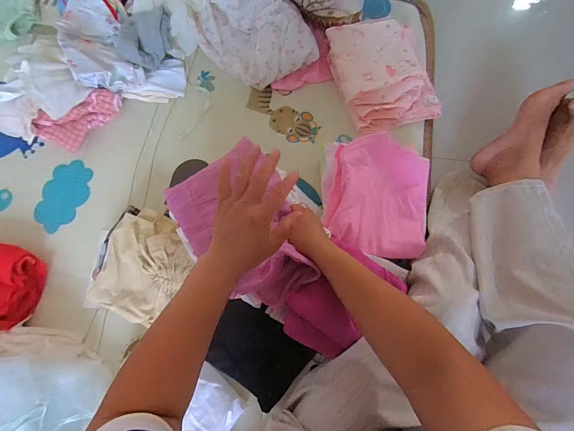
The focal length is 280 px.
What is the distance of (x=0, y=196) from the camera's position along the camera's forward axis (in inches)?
23.85

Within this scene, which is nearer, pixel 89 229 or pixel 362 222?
pixel 362 222

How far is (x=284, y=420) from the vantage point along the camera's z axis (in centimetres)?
41.1

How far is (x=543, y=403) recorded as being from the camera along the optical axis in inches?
13.70

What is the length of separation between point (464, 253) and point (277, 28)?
0.590 m

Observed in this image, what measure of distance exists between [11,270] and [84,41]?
520mm

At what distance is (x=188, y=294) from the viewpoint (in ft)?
1.103

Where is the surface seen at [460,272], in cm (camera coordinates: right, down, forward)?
(27.7, 9.1, 45.1)

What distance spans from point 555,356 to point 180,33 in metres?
0.891

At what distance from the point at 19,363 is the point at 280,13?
81.7cm

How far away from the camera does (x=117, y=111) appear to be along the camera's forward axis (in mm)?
636

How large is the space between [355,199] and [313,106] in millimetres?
272

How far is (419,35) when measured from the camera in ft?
2.194

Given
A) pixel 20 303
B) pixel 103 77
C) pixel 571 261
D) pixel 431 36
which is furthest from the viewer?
pixel 431 36

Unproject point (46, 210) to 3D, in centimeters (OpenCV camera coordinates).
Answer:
(-51.3, -1.1, 60.1)

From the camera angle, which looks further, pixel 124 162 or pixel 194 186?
pixel 124 162

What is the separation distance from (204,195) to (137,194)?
0.266 m

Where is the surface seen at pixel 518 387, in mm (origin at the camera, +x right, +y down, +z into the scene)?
(303, 225, 370)

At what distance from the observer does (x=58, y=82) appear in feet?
1.888

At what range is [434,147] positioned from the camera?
63.5cm

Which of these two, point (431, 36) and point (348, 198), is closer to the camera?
point (348, 198)

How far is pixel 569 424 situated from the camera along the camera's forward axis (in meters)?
0.327

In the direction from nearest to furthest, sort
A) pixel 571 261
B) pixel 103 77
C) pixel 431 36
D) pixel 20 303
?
pixel 571 261, pixel 20 303, pixel 103 77, pixel 431 36
